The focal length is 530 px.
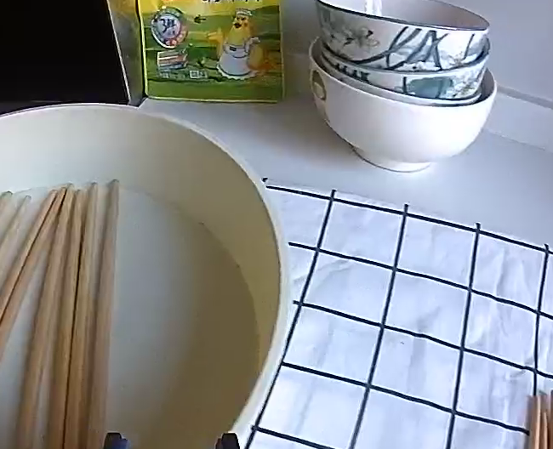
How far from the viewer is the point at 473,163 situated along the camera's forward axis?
0.402 metres

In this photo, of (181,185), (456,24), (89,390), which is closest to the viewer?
(89,390)

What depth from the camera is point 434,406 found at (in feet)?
0.798

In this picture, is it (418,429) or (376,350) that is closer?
(418,429)

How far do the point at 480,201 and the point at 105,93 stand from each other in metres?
0.320

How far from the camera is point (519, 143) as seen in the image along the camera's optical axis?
0.429 metres

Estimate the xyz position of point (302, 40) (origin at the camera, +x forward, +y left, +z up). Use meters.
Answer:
(0.436, -0.028, 0.160)

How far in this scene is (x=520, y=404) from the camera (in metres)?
0.245

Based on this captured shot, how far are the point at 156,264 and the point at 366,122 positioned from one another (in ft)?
0.540

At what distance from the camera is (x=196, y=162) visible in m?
0.277

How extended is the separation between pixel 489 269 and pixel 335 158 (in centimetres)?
14.9

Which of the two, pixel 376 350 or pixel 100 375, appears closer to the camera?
pixel 100 375

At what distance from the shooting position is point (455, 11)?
34.8cm

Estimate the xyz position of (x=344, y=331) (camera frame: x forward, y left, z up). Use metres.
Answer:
(0.274, -0.037, -0.056)

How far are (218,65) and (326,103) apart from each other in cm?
12.9

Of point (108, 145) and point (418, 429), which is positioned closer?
point (418, 429)

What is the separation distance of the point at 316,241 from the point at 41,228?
16.5cm

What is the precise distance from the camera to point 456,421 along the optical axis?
0.237 meters

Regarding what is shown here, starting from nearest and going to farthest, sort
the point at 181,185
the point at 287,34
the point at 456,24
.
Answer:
the point at 181,185, the point at 456,24, the point at 287,34

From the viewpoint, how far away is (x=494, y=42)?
0.395 metres

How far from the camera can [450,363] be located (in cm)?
26.1

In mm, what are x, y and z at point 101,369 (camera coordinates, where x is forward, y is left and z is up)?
(222, 79, -65)

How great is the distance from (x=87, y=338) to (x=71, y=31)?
0.934 ft
